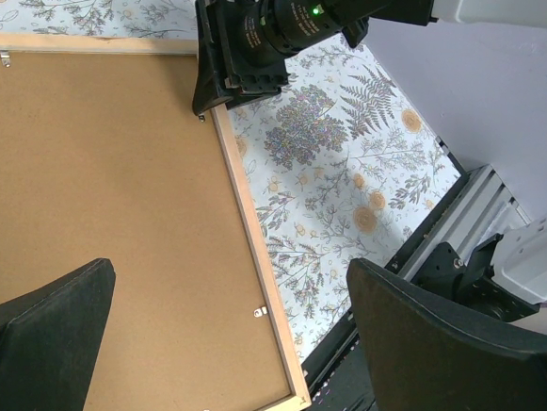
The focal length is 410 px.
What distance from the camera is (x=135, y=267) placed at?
39.2 cm

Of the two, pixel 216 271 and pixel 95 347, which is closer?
pixel 95 347

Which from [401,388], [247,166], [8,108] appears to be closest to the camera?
[401,388]

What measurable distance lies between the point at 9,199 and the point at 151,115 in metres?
0.17

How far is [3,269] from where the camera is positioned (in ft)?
1.10

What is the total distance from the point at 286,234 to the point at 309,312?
0.10 metres

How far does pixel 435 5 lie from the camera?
11.08 inches

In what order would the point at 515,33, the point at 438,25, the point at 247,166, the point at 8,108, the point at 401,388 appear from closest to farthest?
the point at 401,388 → the point at 8,108 → the point at 247,166 → the point at 515,33 → the point at 438,25

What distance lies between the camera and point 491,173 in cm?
73.7

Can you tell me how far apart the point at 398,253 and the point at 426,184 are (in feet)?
0.45

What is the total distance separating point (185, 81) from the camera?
0.49 meters

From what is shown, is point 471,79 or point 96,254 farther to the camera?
point 471,79

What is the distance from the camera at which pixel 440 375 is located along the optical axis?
8.6cm

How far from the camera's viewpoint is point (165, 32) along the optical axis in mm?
496

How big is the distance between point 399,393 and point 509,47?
2.207 feet

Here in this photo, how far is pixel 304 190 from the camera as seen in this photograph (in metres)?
0.53

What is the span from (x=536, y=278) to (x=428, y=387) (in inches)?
15.06

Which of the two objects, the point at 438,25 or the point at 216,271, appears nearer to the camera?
the point at 216,271

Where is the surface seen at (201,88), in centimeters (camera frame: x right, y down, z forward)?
(-8.1, -13.0, 44.4)

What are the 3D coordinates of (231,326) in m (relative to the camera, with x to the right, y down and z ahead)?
(-0.046, 0.128, 0.424)

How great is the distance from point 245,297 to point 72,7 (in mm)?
382

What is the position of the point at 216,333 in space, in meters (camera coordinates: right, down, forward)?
(-0.060, 0.132, 0.413)

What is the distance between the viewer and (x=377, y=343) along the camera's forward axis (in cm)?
12.1
